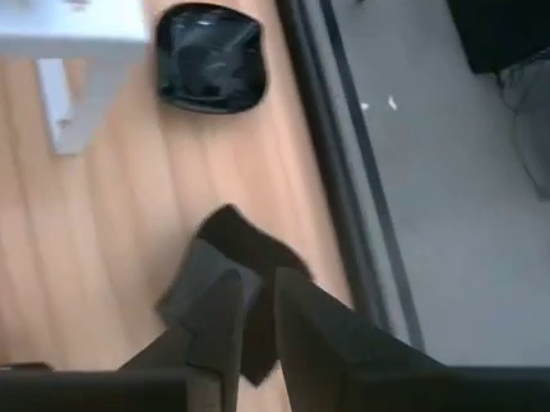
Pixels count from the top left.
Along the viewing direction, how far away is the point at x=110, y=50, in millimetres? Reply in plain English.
I'd estimate 138 mm.
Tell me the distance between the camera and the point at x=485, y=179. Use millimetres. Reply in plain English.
Depth: 2127 mm.
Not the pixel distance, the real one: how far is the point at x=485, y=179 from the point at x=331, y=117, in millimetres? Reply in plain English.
I'd say 2011 mm.
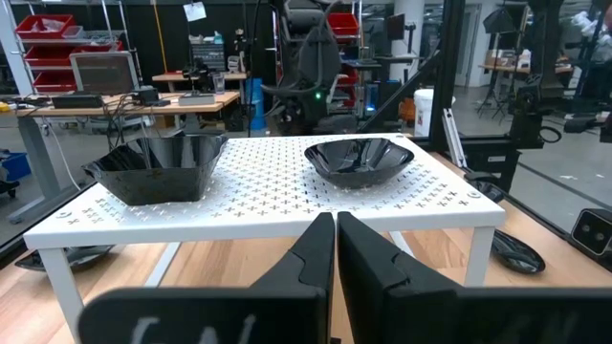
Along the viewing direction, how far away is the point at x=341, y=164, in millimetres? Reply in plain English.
I'd estimate 298 mm.
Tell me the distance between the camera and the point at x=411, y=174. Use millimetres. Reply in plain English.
Depth: 272 mm.
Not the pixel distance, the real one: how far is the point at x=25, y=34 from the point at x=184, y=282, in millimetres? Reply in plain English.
I'd say 4574 mm.
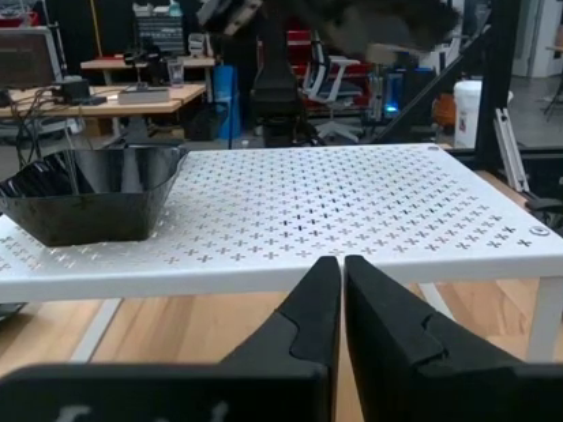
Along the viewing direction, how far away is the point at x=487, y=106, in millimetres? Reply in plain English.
I'd estimate 718 mm.
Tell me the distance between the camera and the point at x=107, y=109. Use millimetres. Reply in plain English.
Depth: 1939 mm.
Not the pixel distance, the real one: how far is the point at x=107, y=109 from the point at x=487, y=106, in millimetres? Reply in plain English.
I'd say 1664 mm.
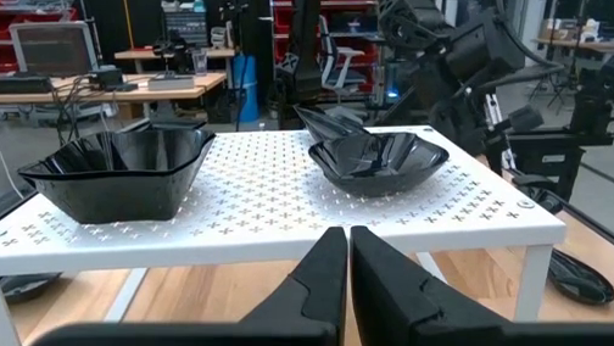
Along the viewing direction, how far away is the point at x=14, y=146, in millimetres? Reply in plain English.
I'd estimate 3423 mm.
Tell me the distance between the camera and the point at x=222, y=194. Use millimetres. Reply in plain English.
Depth: 259 mm.
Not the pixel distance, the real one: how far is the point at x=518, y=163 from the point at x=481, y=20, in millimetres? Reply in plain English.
I'd say 401 mm.
